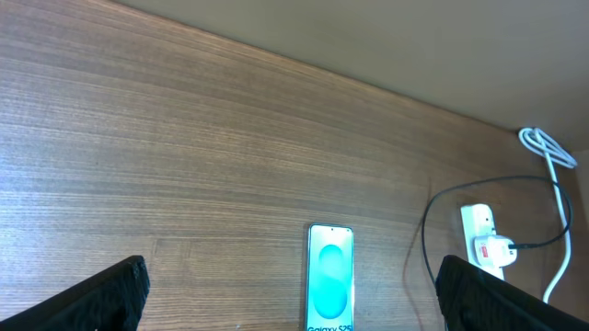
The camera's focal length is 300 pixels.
- larger camera distance the spot at pixel <67, 106> or the spot at pixel <310, 64>: The spot at pixel <310, 64>
- farther item, the spot at pixel <539, 310> vs the spot at pixel <64, 274>: The spot at pixel <64, 274>
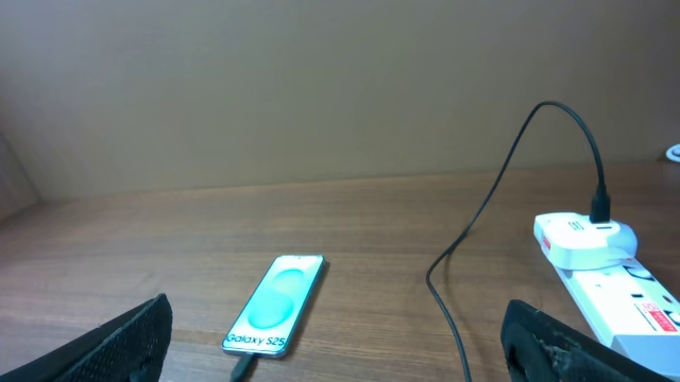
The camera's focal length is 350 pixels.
- larger camera distance the spot at pixel <429, 195> or the spot at pixel <32, 91>: The spot at pixel <32, 91>
- farther item, the spot at pixel <578, 264> vs the spot at pixel <485, 270>: The spot at pixel <485, 270>
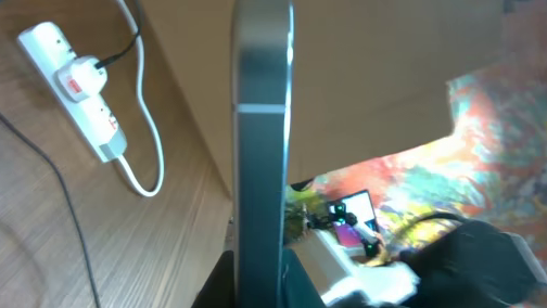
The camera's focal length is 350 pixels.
- larger camera distance the spot at pixel <199, 154> or the spot at pixel <303, 272>: The spot at pixel <199, 154>
- farther item, the spot at pixel <313, 97> vs the spot at pixel <533, 85>: The spot at pixel <533, 85>
